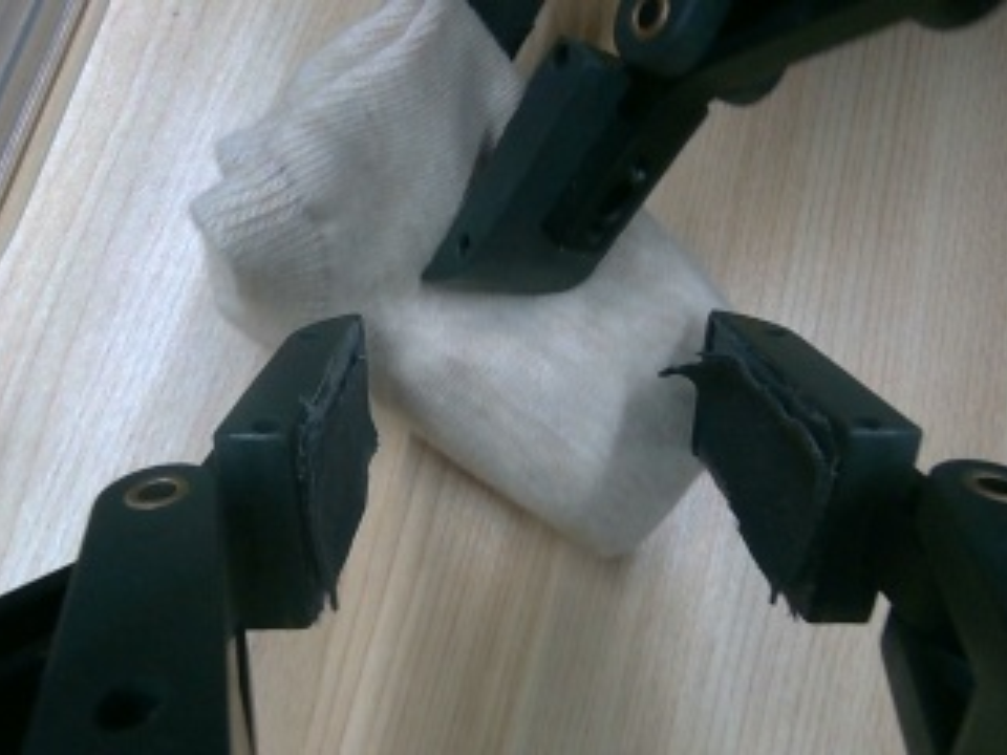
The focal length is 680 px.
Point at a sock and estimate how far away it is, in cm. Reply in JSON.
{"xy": [530, 379], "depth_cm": 10.4}
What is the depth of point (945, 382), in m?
0.13
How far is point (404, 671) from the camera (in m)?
0.12
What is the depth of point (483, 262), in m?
0.10
